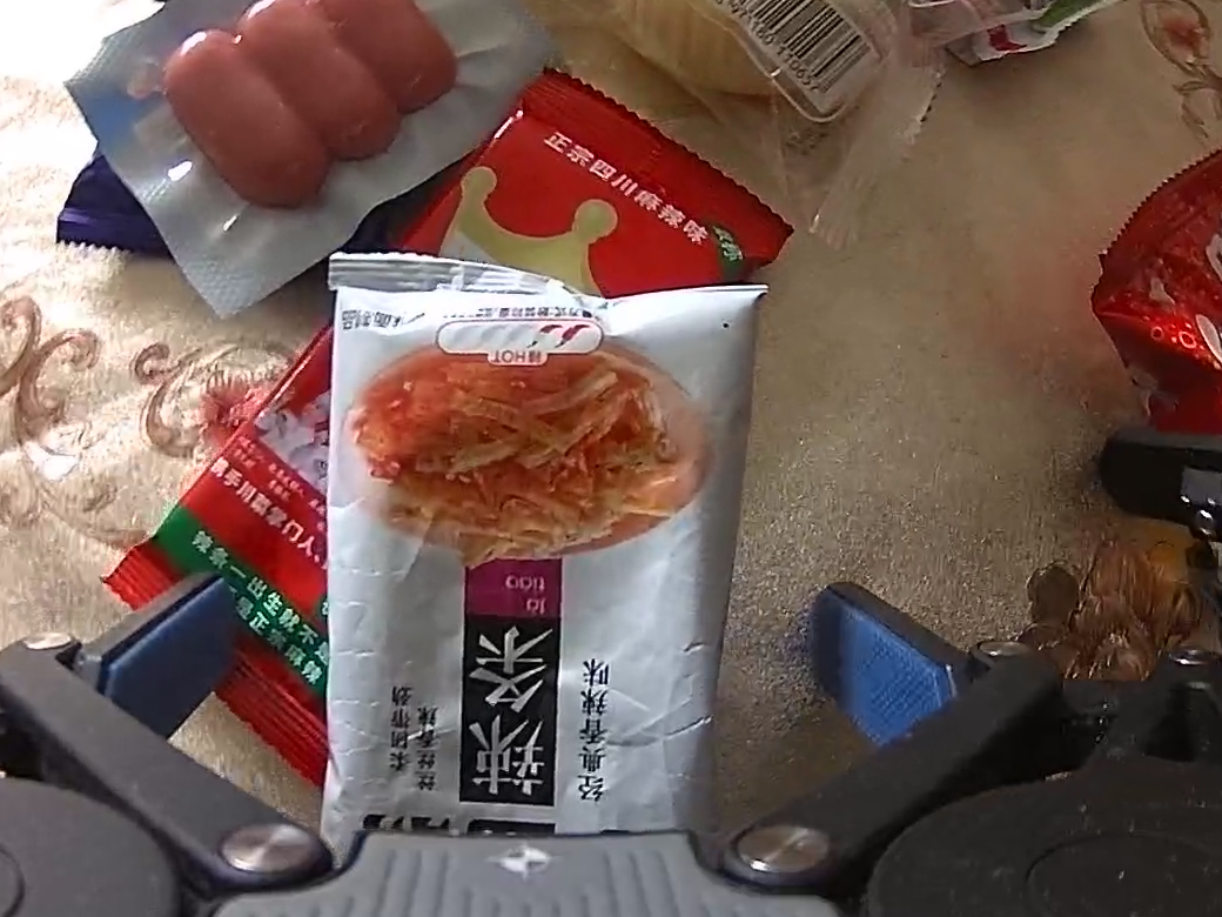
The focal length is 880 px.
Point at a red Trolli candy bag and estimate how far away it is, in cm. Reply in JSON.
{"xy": [1204, 303], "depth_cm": 14.2}
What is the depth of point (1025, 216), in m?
0.170
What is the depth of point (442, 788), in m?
0.118
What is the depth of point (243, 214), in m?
0.156
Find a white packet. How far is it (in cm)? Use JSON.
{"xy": [525, 648], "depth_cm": 12.0}
